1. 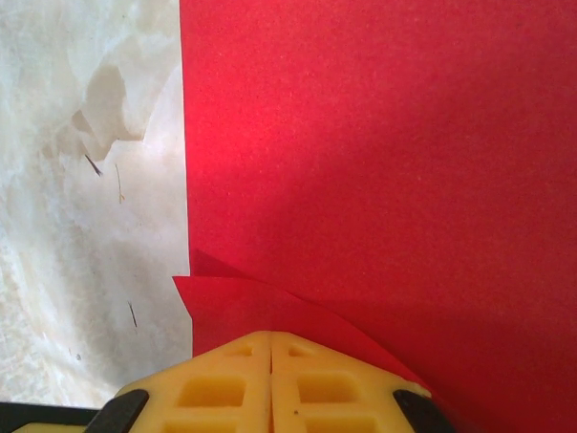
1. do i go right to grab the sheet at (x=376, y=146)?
yes
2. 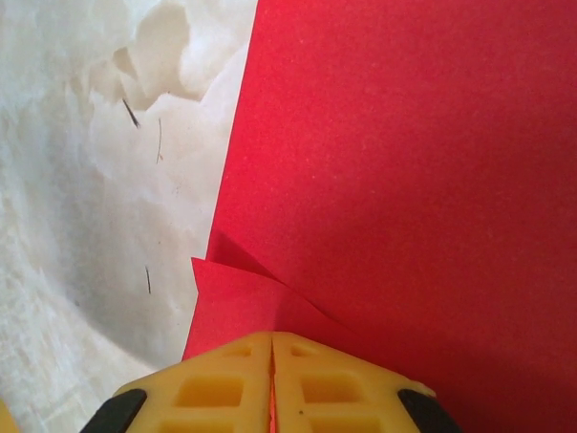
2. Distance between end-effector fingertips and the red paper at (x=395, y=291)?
around 3.8 cm
